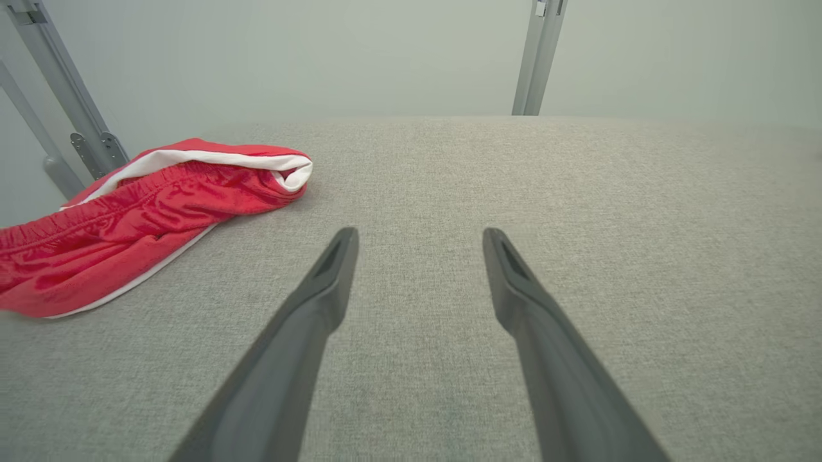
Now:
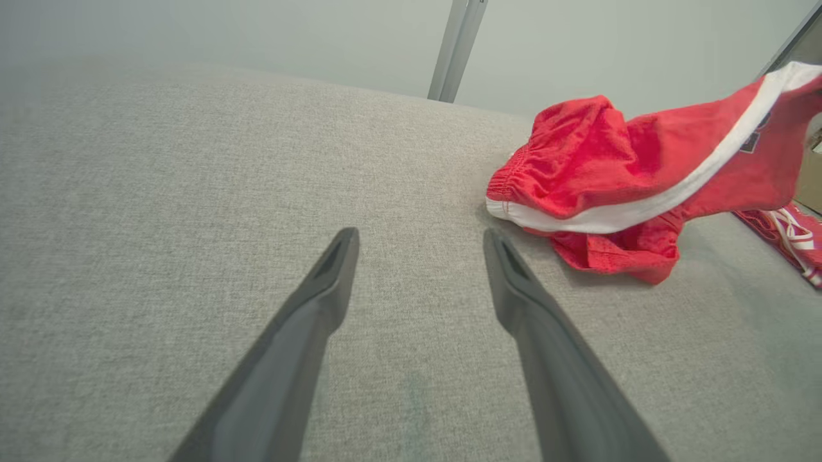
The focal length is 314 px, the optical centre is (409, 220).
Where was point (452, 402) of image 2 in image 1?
hidden
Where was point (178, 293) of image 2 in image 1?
[355, 281]
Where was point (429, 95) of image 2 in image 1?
[513, 112]
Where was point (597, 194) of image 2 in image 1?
moved
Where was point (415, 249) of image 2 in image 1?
[529, 245]
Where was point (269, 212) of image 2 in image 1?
[406, 221]
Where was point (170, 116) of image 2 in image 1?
[320, 158]
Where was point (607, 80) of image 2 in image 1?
[712, 66]
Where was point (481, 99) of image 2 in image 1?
[568, 107]
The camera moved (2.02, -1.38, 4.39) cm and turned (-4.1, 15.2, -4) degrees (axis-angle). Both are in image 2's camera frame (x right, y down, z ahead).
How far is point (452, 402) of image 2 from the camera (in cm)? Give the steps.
Same point in image 1: hidden, so can't triangulate
Depth ~ 14.8 cm
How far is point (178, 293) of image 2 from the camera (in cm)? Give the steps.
Same point in image 1: (355, 281)
Lens distortion: small
With the camera's turn undone = (355, 281) rotated by (4.1, -15.2, 4) degrees = (260, 255)
Shift in x = 260 - 178 = 82 px
Pixels from centre = 260 - 409 = -149 px
Depth = (focal length * move right - pixels from centre * move ahead) / shift = (314 * 2.02 - (-149) * 4.39) / 82 = (634.28 - (-654.11)) / 82 = 1288.39 / 82 = 15.7 cm
